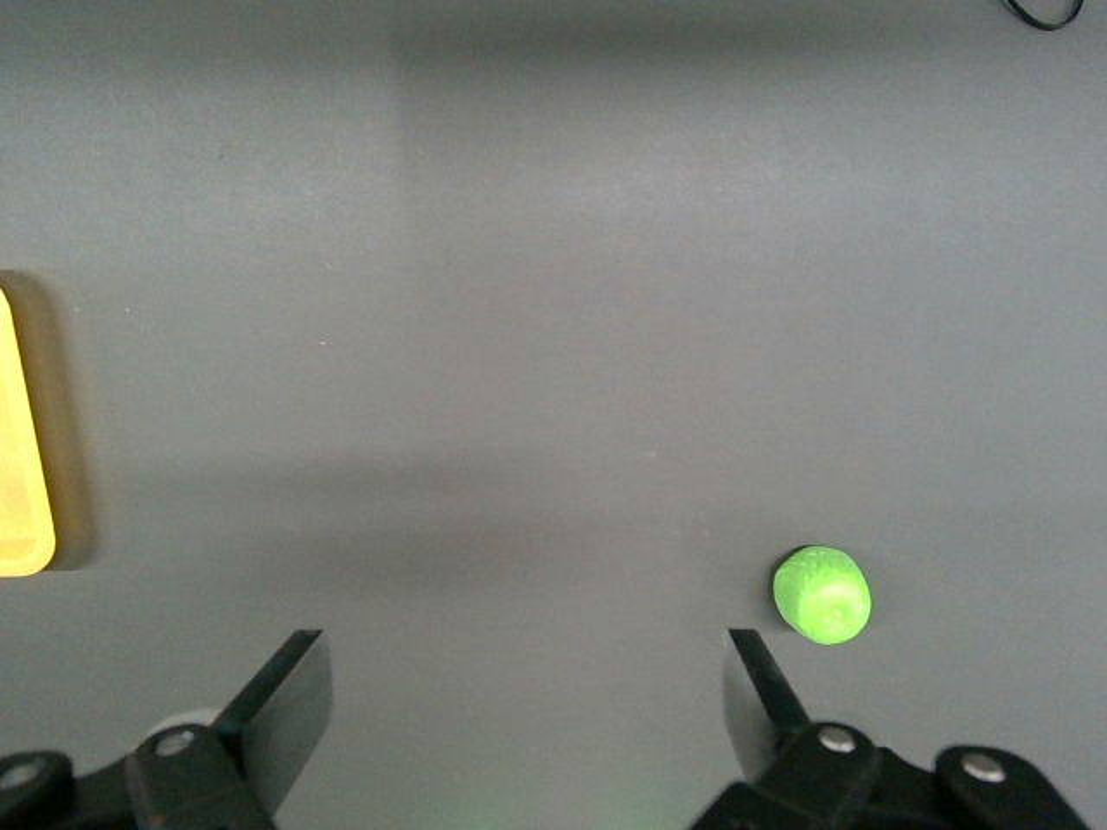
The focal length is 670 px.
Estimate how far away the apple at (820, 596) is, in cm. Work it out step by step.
Actual span ≈ 7.6 cm
Edge pixels: (790, 627), (855, 562)
Span in pixels = √((855 - 790)² + (627 - 562)²) = 92 px
Distance = focal length · actual span / span in pixels = 670 · 7.6 / 92 = 55.3 cm
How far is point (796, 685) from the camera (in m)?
0.624
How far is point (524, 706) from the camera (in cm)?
62.9
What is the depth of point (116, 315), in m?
0.555
